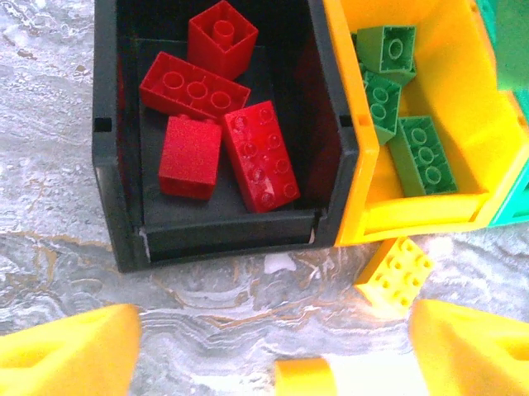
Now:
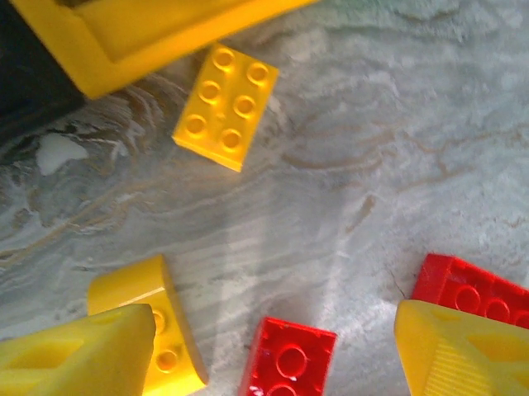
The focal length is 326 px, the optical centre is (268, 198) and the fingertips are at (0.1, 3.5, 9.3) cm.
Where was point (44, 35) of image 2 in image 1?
[349, 217]
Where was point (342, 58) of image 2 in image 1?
[459, 262]
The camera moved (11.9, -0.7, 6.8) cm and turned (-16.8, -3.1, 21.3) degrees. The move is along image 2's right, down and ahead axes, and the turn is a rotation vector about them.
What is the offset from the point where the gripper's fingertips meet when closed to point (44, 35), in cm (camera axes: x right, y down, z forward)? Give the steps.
Same point in image 1: (349, 217)
Lens distortion: small
Without the rotation = (349, 217) rotated by (16.8, 3.1, -21.3) degrees = (355, 85)
Disparity in x = 355 − 44 = 311 px
Pixels from centre = 355 − 268 = 87 px
Depth = (focal length × move right − pixels from centre × move ahead) / disparity = (326 × 11.9 − 87 × 6.8) / 311 = (3879.4 − 591.6) / 311 = 3287.8 / 311 = 10.6 cm
Right of the camera ≈ -7.4 cm
Down from the camera ≈ -5.4 cm
Offset = (right, down, depth) − fingertips = (-7.4, -5.4, 10.6) − (0.1, 3.5, 9.3) = (-7.5, -8.9, 1.3) cm
Would closing now pinch that exact spot? no
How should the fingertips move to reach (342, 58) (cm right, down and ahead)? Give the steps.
Same point in image 1: (459, 262)
Lens distortion: small
Without the rotation = (459, 262) rotated by (16.8, 3.1, -21.3) degrees = (480, 87)
Disparity in x = 480 − 342 = 138 px
Pixels from centre = 480 − 268 = 212 px
Depth = (focal length × move right − pixels from centre × move ahead) / disparity = (326 × 11.9 − 212 × 6.8) / 138 = (3879.4 − 1441.6) / 138 = 2437.8 / 138 = 17.7 cm
Right of the camera = (x − centre x) × depth / focal length = (342 − 268) × 17.7 / 326 = 4.0 cm
Down from the camera = (y − centre y) × depth / focal length = (58 − 198) × 17.7 / 326 = -7.6 cm
Offset = (right, down, depth) − fingertips = (4.0, -7.6, 17.7) − (0.1, 3.5, 9.3) = (3.9, -11.1, 8.4) cm
Would closing now pinch that exact spot? no
